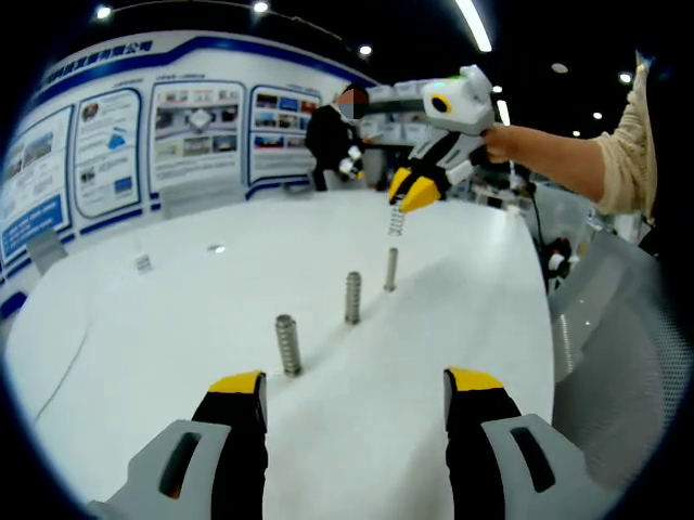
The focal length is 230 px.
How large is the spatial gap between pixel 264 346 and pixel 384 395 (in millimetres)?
121

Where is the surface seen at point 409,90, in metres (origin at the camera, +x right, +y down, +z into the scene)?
(0.662, -1.962, 1.973)

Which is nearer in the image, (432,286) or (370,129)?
(432,286)

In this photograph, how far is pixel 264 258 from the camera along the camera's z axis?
396mm

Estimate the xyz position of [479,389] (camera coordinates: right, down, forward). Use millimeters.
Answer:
(56, 54, 77)

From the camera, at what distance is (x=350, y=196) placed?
1212 millimetres

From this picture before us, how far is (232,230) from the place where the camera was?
565 mm

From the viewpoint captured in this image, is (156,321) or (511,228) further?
(511,228)

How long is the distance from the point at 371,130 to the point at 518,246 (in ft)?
8.532

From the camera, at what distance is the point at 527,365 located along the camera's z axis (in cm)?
16.7

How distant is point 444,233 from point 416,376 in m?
0.506

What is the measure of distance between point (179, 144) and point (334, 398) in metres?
2.170

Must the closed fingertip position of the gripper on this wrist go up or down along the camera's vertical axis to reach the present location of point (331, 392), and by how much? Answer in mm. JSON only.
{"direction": "down", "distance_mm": 42}

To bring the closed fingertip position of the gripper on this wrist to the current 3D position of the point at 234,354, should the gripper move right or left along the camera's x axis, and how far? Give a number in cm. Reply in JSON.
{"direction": "left", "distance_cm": 11.3}

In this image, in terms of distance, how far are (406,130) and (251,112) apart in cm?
170.1

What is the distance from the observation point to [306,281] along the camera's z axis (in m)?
0.326

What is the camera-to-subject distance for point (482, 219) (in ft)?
2.842

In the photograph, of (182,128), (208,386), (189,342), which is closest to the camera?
(208,386)

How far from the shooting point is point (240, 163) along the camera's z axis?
1.859 metres

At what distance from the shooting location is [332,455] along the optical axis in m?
0.110

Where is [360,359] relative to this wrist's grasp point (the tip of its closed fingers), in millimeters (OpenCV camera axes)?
(6, 26, 80)

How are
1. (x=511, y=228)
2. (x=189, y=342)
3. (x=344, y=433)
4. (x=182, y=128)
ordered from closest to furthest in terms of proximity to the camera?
(x=344, y=433), (x=189, y=342), (x=511, y=228), (x=182, y=128)

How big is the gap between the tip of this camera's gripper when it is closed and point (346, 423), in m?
0.058

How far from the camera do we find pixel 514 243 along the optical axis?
56.8 cm

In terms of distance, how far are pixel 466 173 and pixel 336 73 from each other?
3.175 metres

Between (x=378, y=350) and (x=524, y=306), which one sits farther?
(x=524, y=306)

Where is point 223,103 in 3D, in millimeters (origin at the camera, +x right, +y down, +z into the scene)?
(-1154, -1476, 1473)
